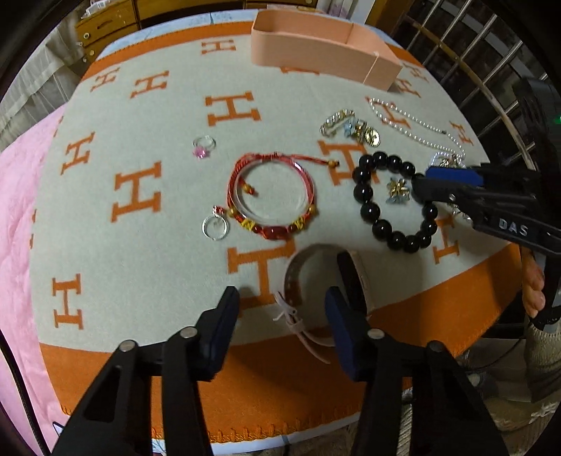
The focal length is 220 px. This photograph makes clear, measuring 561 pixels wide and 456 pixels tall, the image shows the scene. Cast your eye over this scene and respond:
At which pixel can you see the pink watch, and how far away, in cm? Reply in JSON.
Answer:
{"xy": [325, 276], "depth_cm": 14.1}

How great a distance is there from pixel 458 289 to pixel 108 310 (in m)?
0.304

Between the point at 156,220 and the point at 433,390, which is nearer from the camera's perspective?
the point at 433,390

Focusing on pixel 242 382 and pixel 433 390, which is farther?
pixel 242 382

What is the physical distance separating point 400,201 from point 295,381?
16.5cm

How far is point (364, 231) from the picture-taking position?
0.152m

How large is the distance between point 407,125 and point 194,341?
0.920 ft

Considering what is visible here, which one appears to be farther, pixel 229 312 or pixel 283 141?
pixel 283 141

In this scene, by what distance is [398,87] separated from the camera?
0.714 feet

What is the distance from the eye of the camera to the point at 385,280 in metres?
0.145

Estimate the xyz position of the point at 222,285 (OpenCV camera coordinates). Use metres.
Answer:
(-0.036, 0.030, 0.131)

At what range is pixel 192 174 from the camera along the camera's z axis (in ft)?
0.478

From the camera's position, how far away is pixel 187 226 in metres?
0.136

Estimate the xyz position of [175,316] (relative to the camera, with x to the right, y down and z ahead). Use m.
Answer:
(-0.067, 0.050, 0.122)

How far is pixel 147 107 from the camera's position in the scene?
15.7 centimetres

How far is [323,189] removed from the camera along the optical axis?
0.511 ft

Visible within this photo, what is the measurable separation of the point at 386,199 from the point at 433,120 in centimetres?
19.0

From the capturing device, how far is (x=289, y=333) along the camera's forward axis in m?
0.129
